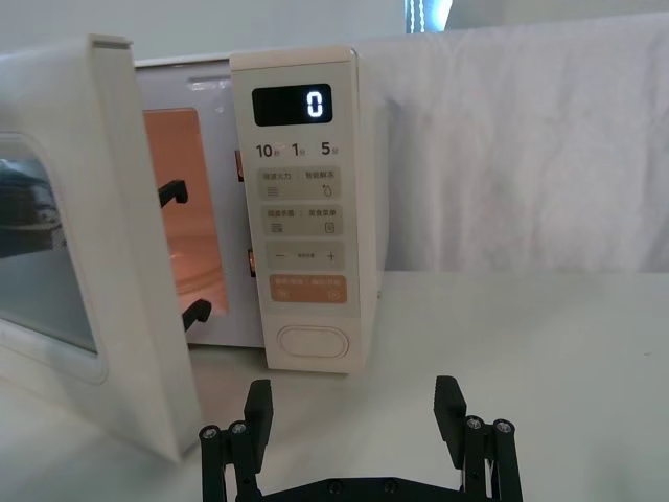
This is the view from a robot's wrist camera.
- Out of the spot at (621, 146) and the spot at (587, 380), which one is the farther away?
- The spot at (621, 146)
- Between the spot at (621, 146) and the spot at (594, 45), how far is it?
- Roughly 133 millimetres
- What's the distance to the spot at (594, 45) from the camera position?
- Roughly 500 millimetres
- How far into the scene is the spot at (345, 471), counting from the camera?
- Roughly 259 millimetres
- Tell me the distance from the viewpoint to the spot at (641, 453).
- Roughly 261 millimetres
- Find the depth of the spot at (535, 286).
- Roughly 497 millimetres
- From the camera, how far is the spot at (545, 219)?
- Roughly 577 millimetres
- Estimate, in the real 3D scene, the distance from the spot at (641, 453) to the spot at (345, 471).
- Roughly 190 millimetres
